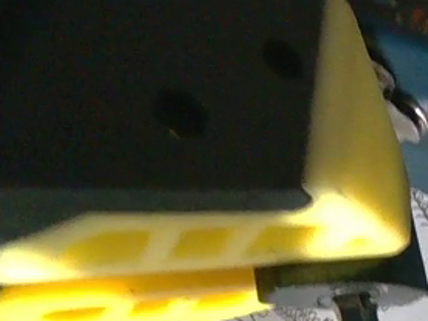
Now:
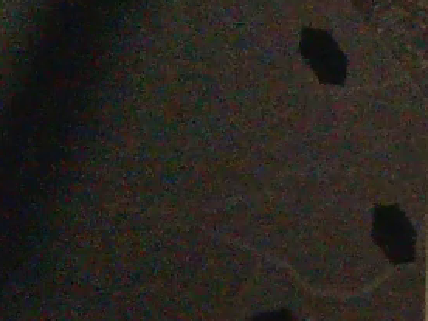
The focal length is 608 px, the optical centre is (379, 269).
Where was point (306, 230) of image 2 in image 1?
[195, 31]
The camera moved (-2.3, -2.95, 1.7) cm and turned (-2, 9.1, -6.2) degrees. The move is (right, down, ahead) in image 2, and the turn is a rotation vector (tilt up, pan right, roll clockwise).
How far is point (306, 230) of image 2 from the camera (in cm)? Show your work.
In image 1: (195, 31)
Lens distortion: small
Corrected for the turn = (195, 31) rotated by (2, -9.1, 6.2) degrees = (111, -35)
Parallax in y = -35 - 230 = -265 px
Pixels from centre = -35 - 269 = -304 px
Depth = (focal length * move down - pixels from centre * move ahead) / parallax = (608 * (-2.95) - (-304) * 1.7) / (-265) = (-1793.6 - (-516.8)) / (-265) = -1276.8 / (-265) = 4.8 cm
